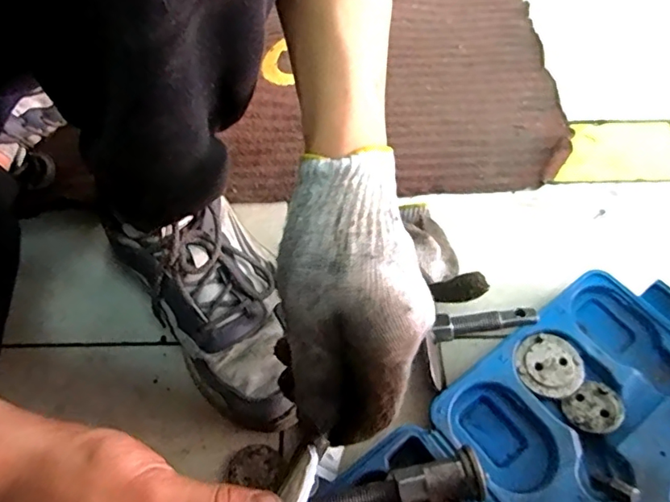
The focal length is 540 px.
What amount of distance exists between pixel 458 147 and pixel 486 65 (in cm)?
12.5

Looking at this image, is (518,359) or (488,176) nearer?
(518,359)

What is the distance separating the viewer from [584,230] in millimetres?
502

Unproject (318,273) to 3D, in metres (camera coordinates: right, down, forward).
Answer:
(-0.008, 0.011, 0.252)

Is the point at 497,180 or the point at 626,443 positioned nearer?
the point at 626,443

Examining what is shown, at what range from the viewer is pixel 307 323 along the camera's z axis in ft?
0.83

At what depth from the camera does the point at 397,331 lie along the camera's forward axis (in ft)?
0.80

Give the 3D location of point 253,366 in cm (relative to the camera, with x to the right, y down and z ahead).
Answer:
(-5.9, 8.3, 38.8)

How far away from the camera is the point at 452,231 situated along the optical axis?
50.8 cm

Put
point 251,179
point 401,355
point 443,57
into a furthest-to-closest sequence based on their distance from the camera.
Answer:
point 443,57, point 251,179, point 401,355

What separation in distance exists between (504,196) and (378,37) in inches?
10.87

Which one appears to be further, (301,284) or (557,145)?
(557,145)

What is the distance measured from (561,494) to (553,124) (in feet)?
1.16

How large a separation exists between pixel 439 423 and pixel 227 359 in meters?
0.16

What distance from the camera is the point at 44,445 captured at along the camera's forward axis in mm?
232

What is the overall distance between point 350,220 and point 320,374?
75 mm

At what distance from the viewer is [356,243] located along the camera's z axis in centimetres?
25.2

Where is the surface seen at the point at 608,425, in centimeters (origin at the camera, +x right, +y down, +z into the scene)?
(19.7, 12.6, 39.3)

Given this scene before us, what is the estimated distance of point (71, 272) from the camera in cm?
48.1

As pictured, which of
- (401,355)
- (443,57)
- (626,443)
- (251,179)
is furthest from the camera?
(443,57)

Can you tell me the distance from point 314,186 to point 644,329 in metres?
0.32

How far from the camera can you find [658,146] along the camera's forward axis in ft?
1.78

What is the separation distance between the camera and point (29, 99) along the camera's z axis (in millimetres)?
506
